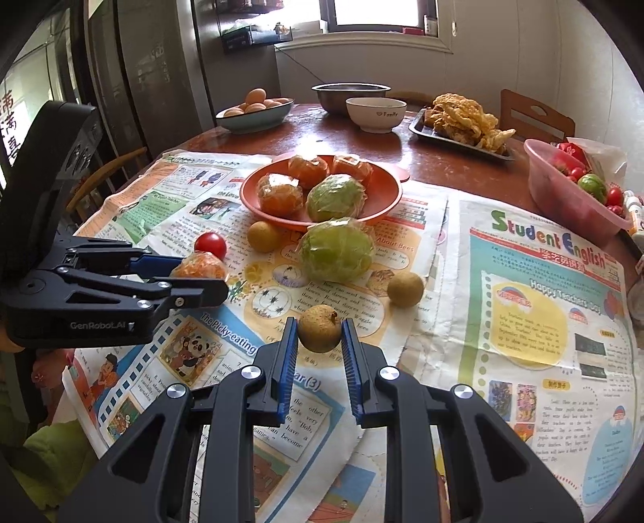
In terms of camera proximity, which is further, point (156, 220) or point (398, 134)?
point (398, 134)

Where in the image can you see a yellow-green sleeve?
[52, 455]

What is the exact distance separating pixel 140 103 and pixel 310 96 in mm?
899

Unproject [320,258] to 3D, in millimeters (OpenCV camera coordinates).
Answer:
(1, -4, 152)

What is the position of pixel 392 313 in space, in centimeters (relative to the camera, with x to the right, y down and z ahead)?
(4.8, 3.2, 15.6)

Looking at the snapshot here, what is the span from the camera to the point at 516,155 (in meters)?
0.361

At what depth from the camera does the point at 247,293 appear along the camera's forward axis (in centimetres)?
17.6

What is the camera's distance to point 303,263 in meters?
0.163

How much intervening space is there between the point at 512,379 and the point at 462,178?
0.265 m

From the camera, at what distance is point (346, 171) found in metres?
0.226

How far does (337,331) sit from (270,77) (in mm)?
1365

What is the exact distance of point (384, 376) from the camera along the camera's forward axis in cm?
7.4

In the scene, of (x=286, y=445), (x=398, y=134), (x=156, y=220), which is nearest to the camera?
(x=286, y=445)

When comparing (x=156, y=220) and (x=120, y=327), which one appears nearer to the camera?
(x=120, y=327)

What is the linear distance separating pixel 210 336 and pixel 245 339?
26 millimetres

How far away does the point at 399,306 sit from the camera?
15.8 centimetres

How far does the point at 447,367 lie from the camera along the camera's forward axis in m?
0.126

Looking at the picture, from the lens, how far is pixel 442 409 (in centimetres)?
6.2
